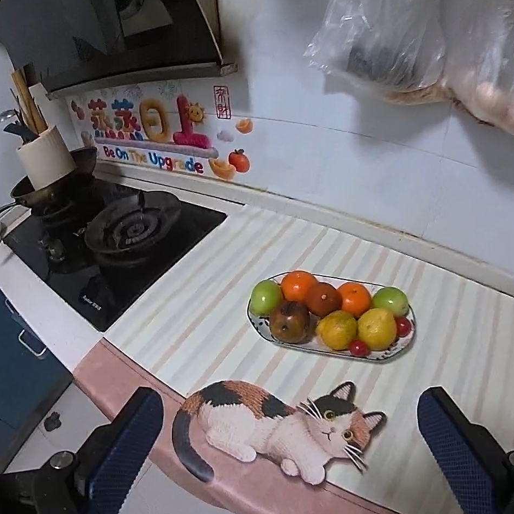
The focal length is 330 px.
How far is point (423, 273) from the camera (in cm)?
63.4
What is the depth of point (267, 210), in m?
0.790
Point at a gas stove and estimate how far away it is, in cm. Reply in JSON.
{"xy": [123, 246], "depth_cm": 68.5}
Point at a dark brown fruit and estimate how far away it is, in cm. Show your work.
Location: (289, 322)
Opposite edges: (268, 321), (314, 324)
Apparent size = √((314 − 268)² + (324 − 321)²) = 46 px
Real size ≈ 6.9 cm
Distance = focal length × real size / apparent size = 330 × 6.9 / 46 = 49.5 cm
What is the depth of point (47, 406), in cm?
119.1
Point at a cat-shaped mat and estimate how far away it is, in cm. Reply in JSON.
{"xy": [281, 423], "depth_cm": 44.5}
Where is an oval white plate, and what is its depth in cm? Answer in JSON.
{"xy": [387, 355], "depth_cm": 48.8}
